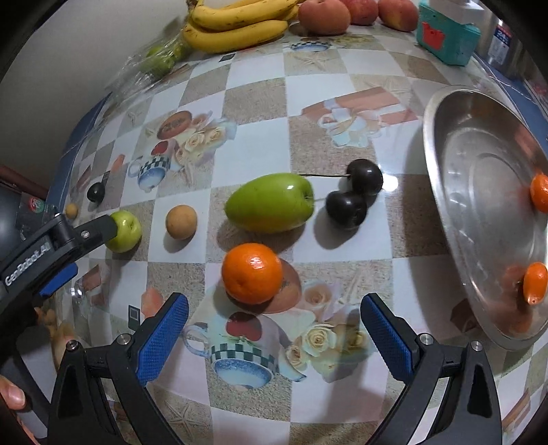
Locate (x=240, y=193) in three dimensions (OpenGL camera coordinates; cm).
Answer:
(-2.0, 2.6, -12.4)

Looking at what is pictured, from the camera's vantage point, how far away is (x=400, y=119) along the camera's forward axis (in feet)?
0.45

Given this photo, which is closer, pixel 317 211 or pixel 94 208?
pixel 317 211

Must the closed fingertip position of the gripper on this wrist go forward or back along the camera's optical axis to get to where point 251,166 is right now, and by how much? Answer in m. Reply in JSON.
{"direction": "forward", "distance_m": 0.030}

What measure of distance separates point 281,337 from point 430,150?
15.5 cm

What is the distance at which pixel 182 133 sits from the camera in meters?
0.19

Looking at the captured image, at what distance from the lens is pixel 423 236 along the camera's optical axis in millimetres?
117

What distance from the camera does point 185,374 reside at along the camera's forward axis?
136mm

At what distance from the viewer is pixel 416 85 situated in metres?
0.14

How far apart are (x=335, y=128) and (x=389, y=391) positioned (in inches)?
7.99

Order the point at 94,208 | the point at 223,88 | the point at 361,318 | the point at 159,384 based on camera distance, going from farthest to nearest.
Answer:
the point at 94,208 > the point at 223,88 > the point at 159,384 > the point at 361,318

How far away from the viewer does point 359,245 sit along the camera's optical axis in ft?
0.42

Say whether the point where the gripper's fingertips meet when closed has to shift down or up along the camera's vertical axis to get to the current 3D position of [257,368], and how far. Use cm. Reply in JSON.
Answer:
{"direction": "down", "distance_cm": 5.6}

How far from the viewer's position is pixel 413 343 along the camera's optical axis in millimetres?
60

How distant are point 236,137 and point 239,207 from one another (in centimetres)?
8.5

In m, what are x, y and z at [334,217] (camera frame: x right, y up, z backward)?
(0.036, 0.011, -0.119)

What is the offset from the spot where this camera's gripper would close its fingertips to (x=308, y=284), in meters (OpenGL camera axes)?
(0.022, 0.005, -0.002)

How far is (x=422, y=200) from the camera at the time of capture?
0.12 m

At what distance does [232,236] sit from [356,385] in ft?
0.46

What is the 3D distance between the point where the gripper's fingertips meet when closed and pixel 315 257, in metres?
0.04

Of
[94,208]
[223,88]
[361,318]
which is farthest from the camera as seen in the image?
[94,208]

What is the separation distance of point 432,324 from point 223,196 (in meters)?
0.18

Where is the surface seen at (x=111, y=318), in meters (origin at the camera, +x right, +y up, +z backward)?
(-0.179, -0.092, -0.167)

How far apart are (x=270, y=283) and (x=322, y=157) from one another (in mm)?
99

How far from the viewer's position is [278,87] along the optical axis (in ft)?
0.56

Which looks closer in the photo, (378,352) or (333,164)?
(378,352)
